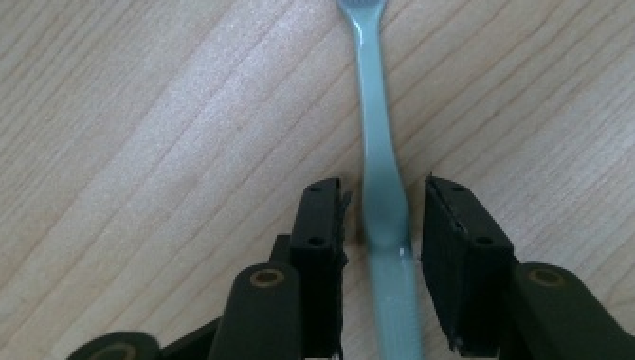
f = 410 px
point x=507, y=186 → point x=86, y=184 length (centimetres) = 11.6
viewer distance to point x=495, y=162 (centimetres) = 10.8
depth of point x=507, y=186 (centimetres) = 10.9
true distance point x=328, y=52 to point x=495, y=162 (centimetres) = 5.3
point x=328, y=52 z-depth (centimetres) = 10.4
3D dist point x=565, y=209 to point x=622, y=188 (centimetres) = 1.6
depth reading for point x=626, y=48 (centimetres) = 9.8
